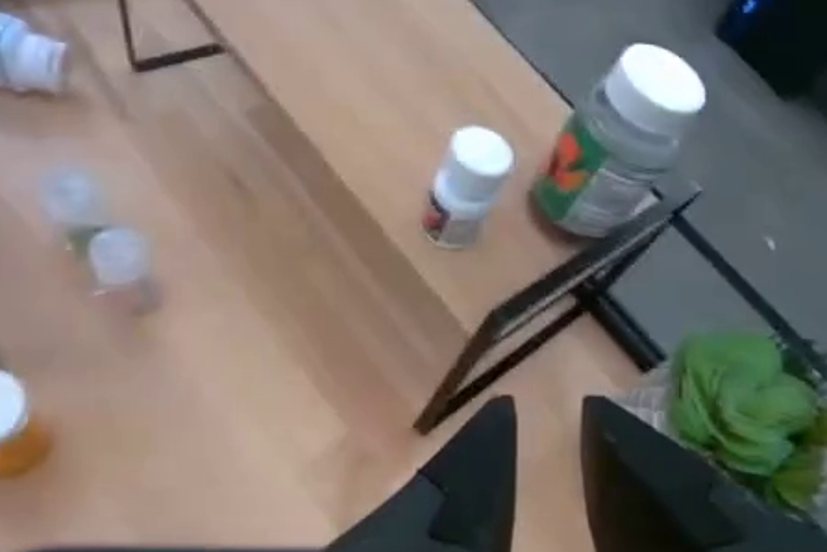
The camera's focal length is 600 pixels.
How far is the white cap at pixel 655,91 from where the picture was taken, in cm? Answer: 29.6
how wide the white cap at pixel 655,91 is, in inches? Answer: 1.8
